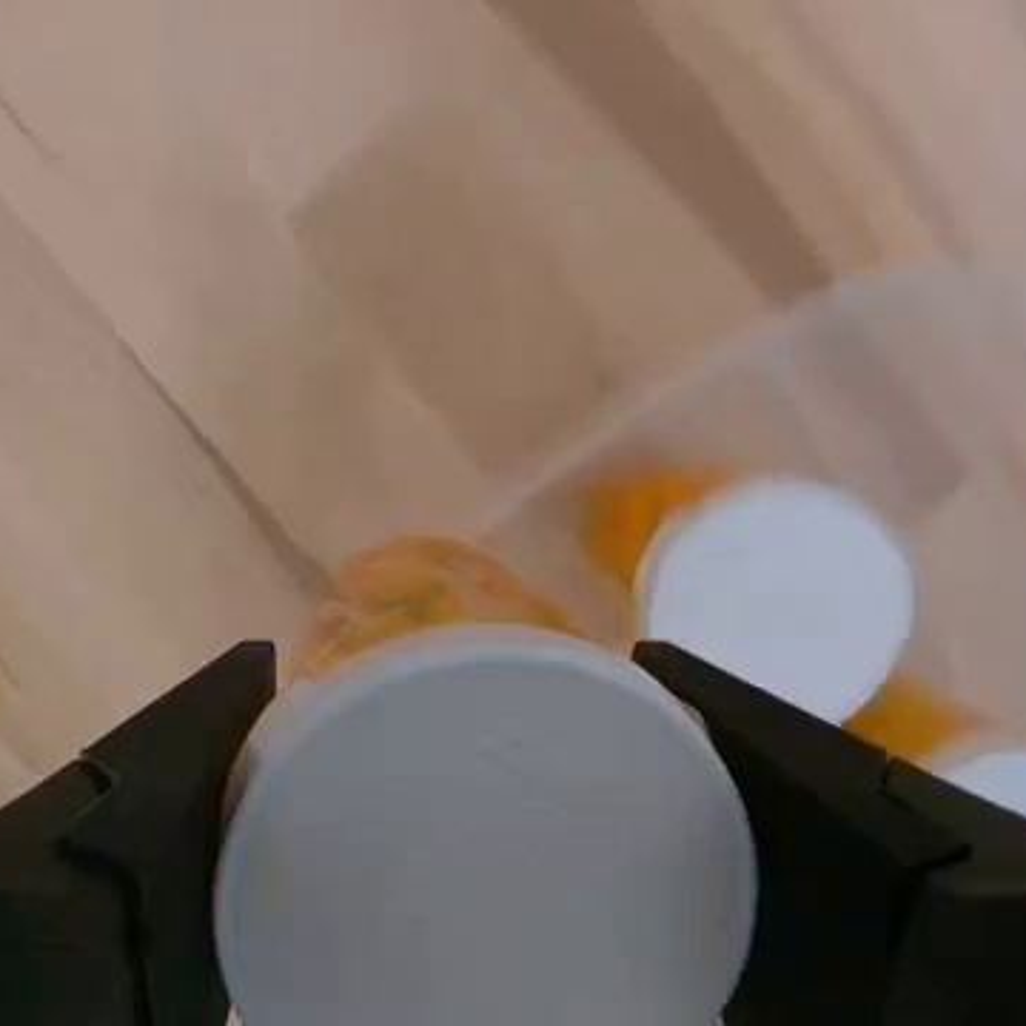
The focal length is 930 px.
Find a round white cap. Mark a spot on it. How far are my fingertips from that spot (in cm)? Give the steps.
Where the fingertips would meet: pixel (469, 677), depth ≈ 10.9 cm
Round white cap: pixel (488, 870), depth ≈ 7.2 cm
Forward = object depth − fingertip depth = 7.2 − 10.9 = -3.7 cm
Right of the fingertips ≈ -0.2 cm
Down from the fingertips ≈ 0.9 cm
Total distance = √(forward² + right² + down²) = √((-3.7)² + (-0.2)² + 0.9²) = 3.8 cm
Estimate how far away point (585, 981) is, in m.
0.074
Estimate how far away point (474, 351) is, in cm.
21.9
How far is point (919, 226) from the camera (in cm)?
21.4
